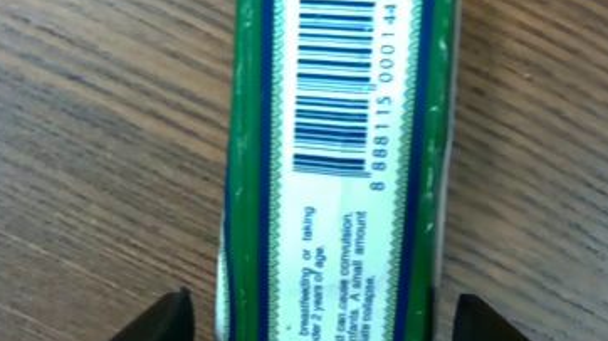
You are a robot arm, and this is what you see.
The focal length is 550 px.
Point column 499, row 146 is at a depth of 4.0 inches.
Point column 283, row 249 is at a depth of 3.0 inches.
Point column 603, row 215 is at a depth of 4.0 inches.
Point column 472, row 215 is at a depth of 4.1 inches.
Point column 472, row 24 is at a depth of 3.8 inches.
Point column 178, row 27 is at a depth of 3.9 inches.
